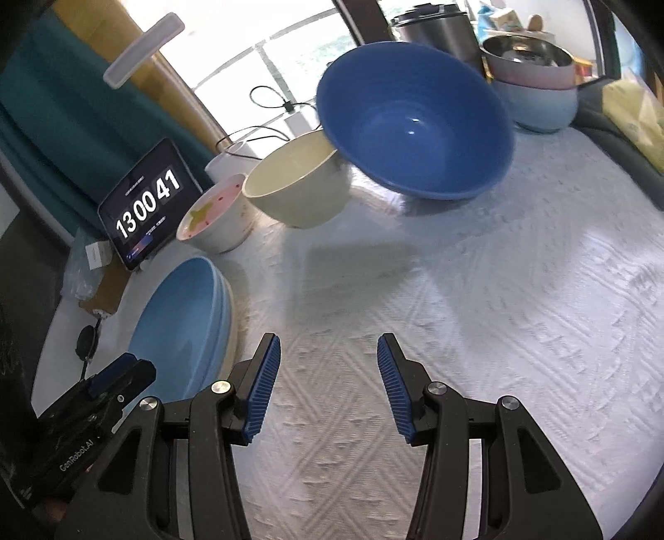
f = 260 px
Q: Estimate how far the surface at x=149, y=335 lies from the surface at x=345, y=381 in the physical scene.
A: 10.3 in
Q: please estimate depth for the surface at x=450, y=101
A: 7.3 in
Q: what is distance of the surface at x=327, y=362 to the camera
A: 6.6 in
Q: Compute the depth of the surface at x=345, y=381 in camera coordinates.
A: 6.1 in
Q: Where along the depth axis is the surface at x=291, y=473, counting from the camera?
A: 5.0 in
